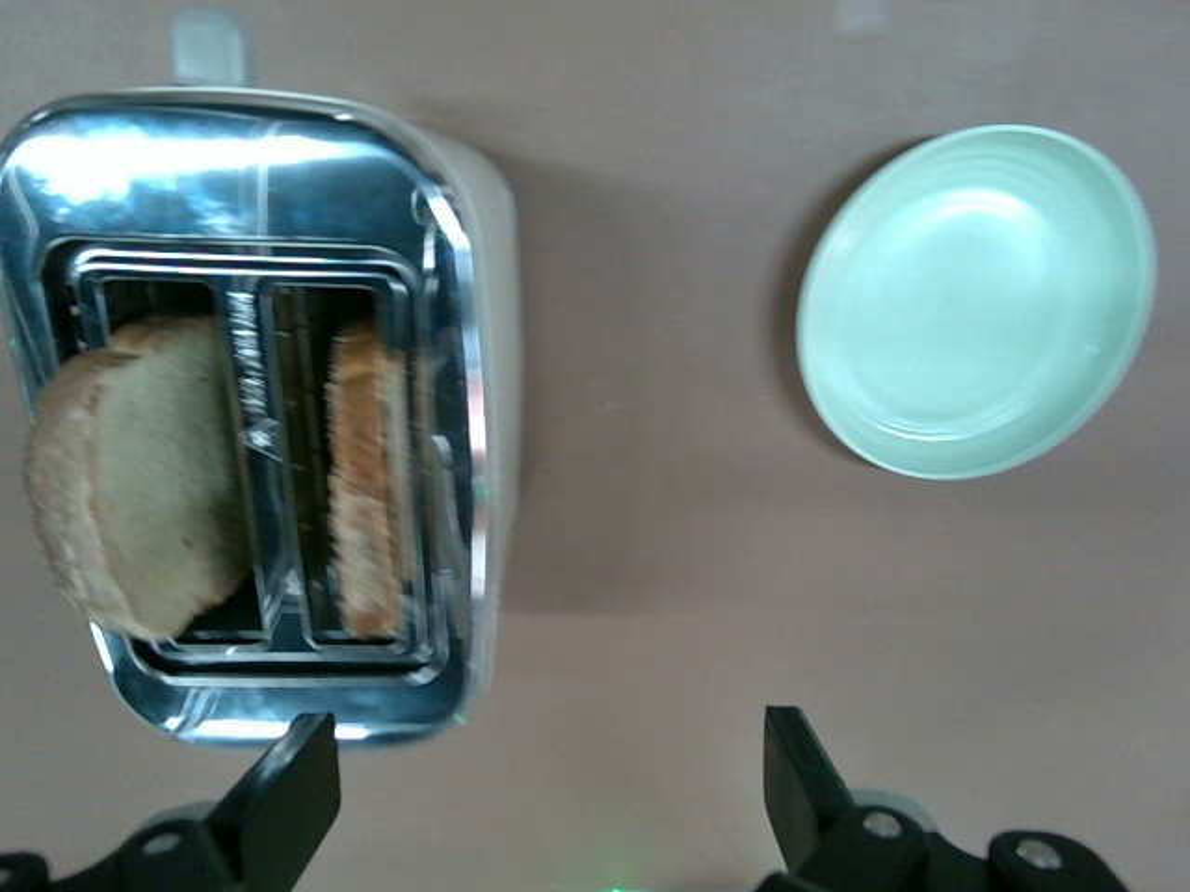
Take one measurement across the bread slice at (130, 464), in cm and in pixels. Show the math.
Physical span ~ 9.9 cm
Edges: (112, 338), (156, 638)
Span in the image = sqrt((156 - 112)**2 + (638 - 338)**2) = 303 px
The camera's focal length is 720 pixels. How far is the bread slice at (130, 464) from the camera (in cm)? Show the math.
Distance from the camera = focal length * physical span / span in the image = 720 * 9.9 / 303 = 23.5 cm
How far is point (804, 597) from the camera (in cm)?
49.3
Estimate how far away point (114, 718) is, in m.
0.504
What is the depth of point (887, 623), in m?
0.503
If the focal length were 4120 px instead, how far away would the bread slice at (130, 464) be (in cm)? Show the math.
Distance from the camera = focal length * physical span / span in the image = 4120 * 9.9 / 303 = 134.6 cm
